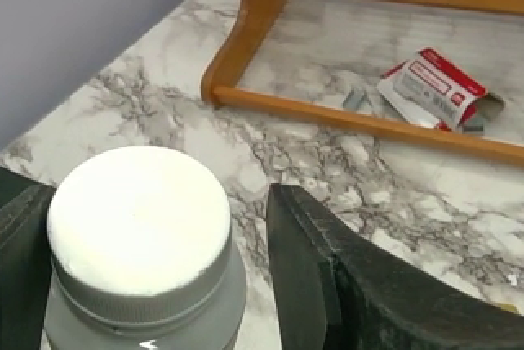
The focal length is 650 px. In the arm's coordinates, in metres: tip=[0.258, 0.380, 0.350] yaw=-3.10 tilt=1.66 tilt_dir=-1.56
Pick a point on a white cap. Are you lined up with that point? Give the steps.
White cap: pixel (139, 221)
Going straight down, the gripper lands at: (161, 196)
Gap right in the image ≈ -0.002 m
Gap up in the image ≈ -0.013 m
Image right, in the arm's axes = (cos(yaw), sin(yaw)) = (cos(-3.10), sin(-3.10)) = (-0.999, -0.042)
Image up, in the arm's axes = (-sin(yaw), cos(yaw)) = (0.042, -0.999)
Move = gap right · image right + gap up · image up = -0.002 · (-0.999, -0.042) + (-0.013) · (0.042, -0.999) = (0.001, 0.013) m
Target = tip + move = (0.258, 0.380) + (0.001, 0.013) = (0.259, 0.393) m
Distance to move = √(0.001² + 0.013²) = 0.013 m
Lined up (within 0.02 m)? 0.013 < 0.02, so yes
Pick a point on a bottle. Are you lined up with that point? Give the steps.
Bottle: pixel (146, 306)
Going straight down, the gripper lands at: (161, 196)
Gap right in the image ≈ -0.002 m
Gap up in the image ≈ -0.030 m
Image right, in the arm's axes = (cos(yaw), sin(yaw)) = (cos(-3.10), sin(-3.10)) = (-0.999, -0.042)
Image up, in the arm's axes = (-sin(yaw), cos(yaw)) = (0.042, -0.999)
Move = gap right · image right + gap up · image up = -0.002 · (-0.999, -0.042) + (-0.030) · (0.042, -0.999) = (0.001, 0.030) m
Target = tip + move = (0.258, 0.380) + (0.001, 0.030) = (0.259, 0.410) m
Distance to move = √(0.001² + 0.030²) = 0.030 m
Lined up (within 0.02 m)? 0.030 ≥ 0.02, so no
